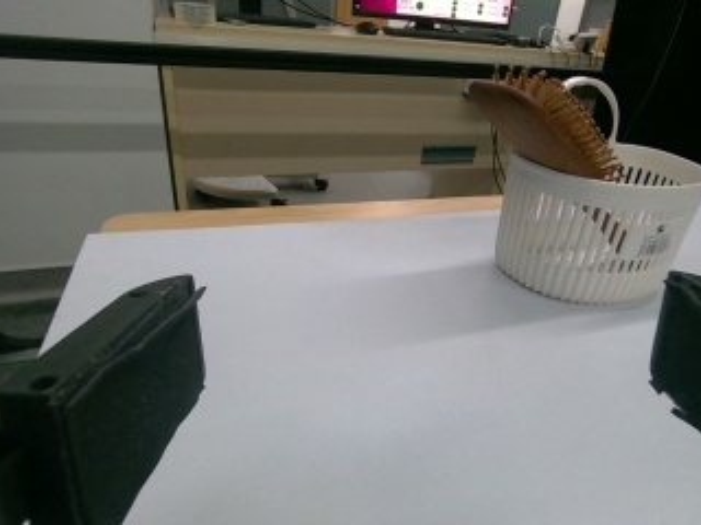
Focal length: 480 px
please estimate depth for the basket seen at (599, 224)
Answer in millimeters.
324 millimetres
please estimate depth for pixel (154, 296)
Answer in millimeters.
81 millimetres
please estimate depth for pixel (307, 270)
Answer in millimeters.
386 millimetres
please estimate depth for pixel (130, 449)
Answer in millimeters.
69 millimetres
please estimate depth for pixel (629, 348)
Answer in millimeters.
315 millimetres
